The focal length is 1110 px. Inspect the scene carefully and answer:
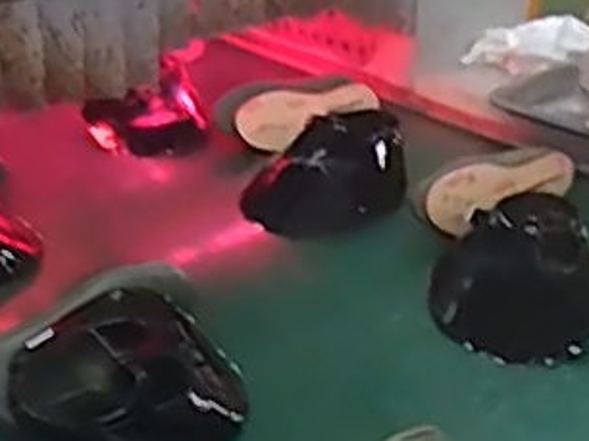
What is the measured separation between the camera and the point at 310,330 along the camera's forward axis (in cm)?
100.7

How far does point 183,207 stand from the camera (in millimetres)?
1456

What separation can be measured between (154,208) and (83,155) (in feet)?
0.39

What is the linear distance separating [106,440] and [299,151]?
1.719ft

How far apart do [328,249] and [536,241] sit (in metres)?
0.21

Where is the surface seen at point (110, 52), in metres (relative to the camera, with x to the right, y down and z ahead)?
(-0.201, -0.183, 1.212)

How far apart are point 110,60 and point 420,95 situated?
1.585 ft

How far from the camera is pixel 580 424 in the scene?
0.92 metres

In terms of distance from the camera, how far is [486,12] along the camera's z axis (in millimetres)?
1552

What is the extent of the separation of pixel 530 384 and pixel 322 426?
0.617 ft

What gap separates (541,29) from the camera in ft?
5.03

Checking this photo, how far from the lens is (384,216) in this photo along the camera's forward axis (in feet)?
3.98

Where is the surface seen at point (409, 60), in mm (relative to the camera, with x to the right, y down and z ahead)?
(152, -215, 1545)

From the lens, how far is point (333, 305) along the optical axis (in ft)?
3.44

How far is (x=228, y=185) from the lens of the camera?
1413 mm

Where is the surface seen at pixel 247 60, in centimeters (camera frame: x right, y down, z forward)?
(-7.2, -23.9, 168.7)

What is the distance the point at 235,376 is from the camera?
0.93 meters

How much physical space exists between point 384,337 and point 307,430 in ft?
0.48
